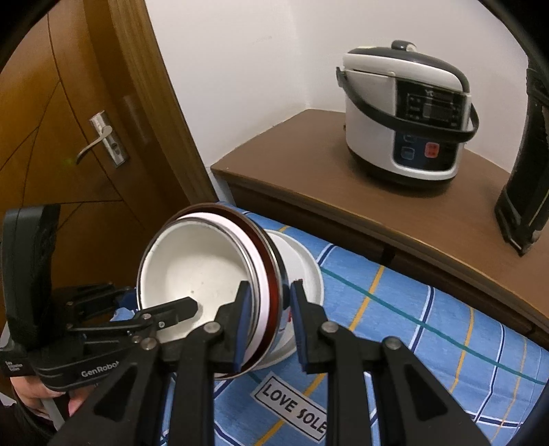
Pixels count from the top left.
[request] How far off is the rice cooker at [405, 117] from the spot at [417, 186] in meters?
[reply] Approximately 0.098 m.
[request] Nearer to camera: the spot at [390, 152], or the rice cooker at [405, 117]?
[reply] The rice cooker at [405, 117].
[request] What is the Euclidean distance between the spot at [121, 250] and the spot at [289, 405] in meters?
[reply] Approximately 0.571 m.
